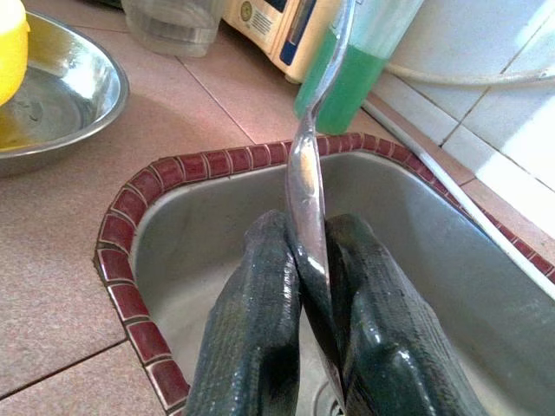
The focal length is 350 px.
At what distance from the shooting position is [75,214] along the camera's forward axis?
0.17 m

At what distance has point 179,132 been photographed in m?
0.25

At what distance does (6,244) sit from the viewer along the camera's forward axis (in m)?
0.15

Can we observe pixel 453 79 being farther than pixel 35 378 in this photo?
Yes

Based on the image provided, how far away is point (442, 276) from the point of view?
377 millimetres

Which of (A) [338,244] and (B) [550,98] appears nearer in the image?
(A) [338,244]

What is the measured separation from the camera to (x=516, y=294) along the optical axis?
0.33 metres

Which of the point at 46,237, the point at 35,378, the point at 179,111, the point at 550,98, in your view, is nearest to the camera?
the point at 35,378

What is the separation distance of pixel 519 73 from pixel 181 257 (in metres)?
0.39

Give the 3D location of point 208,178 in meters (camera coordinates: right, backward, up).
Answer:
(-0.048, -0.242, 0.018)

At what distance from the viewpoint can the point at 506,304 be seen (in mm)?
338

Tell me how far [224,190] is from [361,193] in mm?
189

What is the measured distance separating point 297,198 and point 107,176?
0.16 metres

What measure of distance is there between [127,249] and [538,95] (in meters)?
0.42

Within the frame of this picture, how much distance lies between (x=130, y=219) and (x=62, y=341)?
7.1 centimetres

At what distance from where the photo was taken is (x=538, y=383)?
33.7 cm

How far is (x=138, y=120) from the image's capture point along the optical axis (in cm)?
24.5

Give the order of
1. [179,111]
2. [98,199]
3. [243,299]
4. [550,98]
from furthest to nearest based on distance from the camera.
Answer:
[550,98], [179,111], [98,199], [243,299]

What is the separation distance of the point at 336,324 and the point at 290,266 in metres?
0.01

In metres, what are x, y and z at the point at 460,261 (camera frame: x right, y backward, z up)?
(0.191, -0.359, -0.060)

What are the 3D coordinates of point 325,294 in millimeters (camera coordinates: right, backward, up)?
(9, -67, -18)

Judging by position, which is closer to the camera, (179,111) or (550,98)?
(179,111)

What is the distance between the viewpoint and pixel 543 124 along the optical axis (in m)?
0.36
